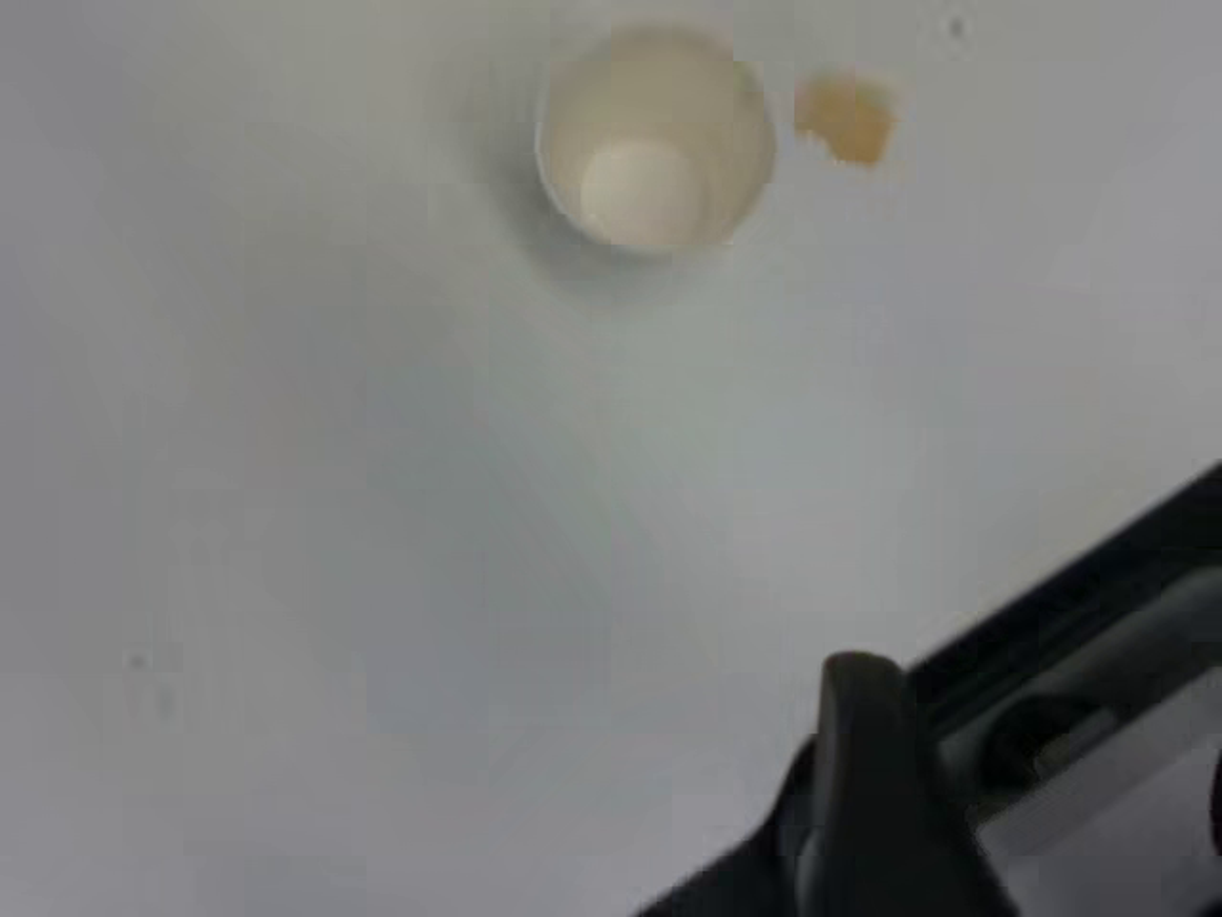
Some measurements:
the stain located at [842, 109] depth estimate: 56.5 centimeters
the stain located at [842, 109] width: 4.9 centimeters
